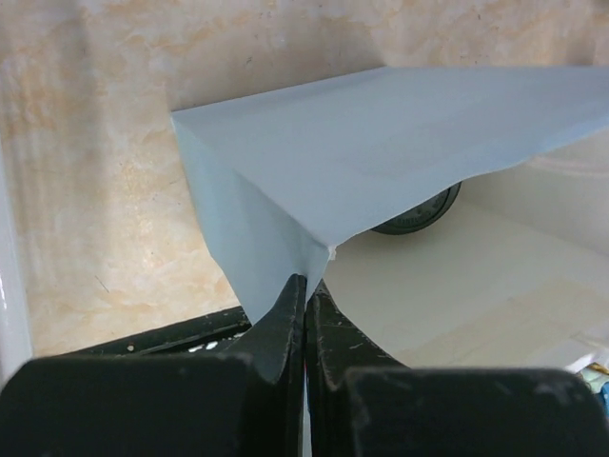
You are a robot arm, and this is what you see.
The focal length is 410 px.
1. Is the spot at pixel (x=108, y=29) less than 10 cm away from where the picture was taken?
No
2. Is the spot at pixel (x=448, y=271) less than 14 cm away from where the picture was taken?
No
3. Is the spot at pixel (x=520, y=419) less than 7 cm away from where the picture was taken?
Yes
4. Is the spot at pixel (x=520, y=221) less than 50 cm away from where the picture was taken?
Yes
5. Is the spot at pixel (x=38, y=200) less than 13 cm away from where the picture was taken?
No
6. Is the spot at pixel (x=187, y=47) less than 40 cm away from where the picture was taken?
Yes
